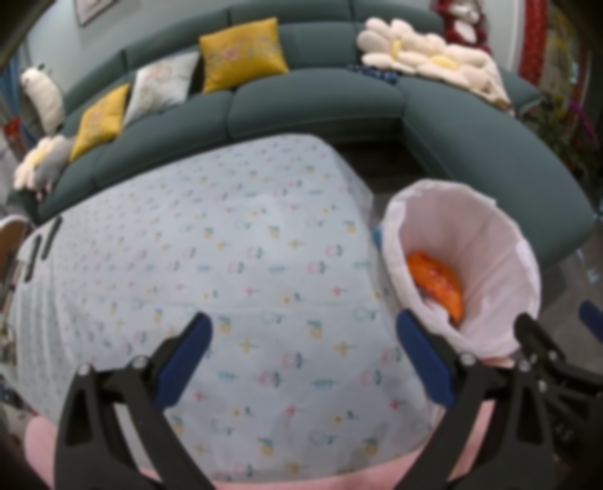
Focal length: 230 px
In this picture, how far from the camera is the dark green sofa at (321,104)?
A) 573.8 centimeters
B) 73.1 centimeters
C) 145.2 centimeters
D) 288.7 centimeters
B
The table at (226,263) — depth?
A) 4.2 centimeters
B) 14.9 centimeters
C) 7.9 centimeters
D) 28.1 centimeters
D
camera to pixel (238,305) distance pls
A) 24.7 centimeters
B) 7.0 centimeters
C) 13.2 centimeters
A
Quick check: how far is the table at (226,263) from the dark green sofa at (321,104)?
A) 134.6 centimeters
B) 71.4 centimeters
B
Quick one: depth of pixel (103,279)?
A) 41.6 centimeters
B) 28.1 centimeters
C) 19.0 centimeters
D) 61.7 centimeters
B
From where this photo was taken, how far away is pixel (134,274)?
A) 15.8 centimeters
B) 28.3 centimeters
B
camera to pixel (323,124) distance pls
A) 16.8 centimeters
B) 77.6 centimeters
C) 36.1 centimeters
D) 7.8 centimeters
B
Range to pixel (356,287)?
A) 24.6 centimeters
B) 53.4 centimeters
A
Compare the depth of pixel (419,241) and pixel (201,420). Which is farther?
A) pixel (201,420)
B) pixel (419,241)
B
